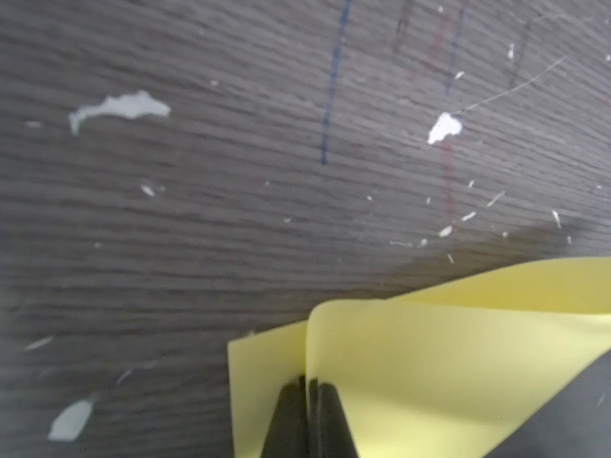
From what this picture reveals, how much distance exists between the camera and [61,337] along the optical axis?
0.225ft

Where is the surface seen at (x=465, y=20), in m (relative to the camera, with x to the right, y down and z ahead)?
(0.039, -0.047, 0.084)

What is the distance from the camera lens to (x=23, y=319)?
0.065m

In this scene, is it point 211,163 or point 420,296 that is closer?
point 211,163

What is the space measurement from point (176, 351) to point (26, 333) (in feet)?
0.091

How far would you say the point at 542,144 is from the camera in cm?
10.9

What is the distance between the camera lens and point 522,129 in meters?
0.104

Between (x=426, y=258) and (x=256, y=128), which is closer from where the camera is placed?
(x=256, y=128)

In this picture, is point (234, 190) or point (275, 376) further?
point (275, 376)

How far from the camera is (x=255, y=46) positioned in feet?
0.216

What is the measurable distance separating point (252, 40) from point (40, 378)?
7.3cm

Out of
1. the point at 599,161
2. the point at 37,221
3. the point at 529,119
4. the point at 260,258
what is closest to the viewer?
the point at 37,221

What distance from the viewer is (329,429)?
79 mm

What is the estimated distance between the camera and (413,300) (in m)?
0.106

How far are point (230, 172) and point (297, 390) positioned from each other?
54 millimetres

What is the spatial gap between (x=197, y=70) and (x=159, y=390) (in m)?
0.065

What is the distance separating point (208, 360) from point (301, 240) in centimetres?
3.4

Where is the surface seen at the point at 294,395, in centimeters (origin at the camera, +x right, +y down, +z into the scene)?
(-0.3, 3.8, 9.0)

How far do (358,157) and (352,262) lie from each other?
0.084ft

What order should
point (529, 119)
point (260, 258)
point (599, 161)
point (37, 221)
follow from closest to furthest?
point (37, 221) → point (260, 258) → point (529, 119) → point (599, 161)

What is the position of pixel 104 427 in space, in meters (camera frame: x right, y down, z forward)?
(-0.043, 0.040, 0.079)

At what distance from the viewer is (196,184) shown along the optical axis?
7.0 centimetres

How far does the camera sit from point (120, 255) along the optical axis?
0.068 metres
